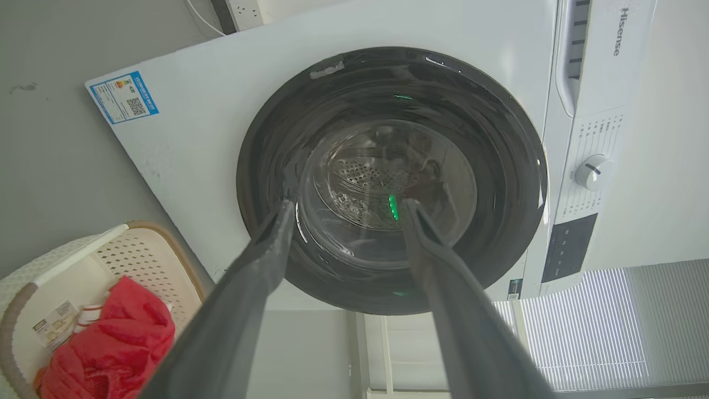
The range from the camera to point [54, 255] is 0.35 m.
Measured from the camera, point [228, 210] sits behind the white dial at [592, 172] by 0.12 m.
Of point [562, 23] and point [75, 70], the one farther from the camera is point [75, 70].
